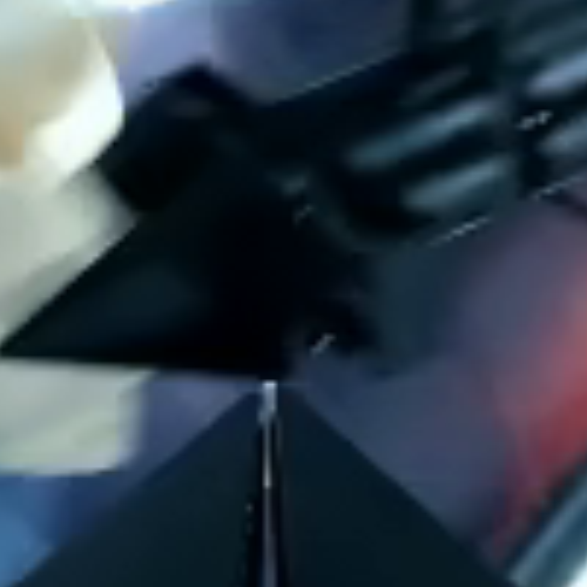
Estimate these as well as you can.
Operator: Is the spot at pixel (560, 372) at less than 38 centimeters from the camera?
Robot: No.
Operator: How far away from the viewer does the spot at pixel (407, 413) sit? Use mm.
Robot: 760 millimeters.
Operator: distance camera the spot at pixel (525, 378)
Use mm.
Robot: 847 millimeters.
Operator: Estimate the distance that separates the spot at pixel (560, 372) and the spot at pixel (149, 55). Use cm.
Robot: 36.0 centimeters.
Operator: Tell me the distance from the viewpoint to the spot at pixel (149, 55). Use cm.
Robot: 65.2 centimeters.
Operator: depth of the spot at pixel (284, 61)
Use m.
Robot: 0.727 meters.
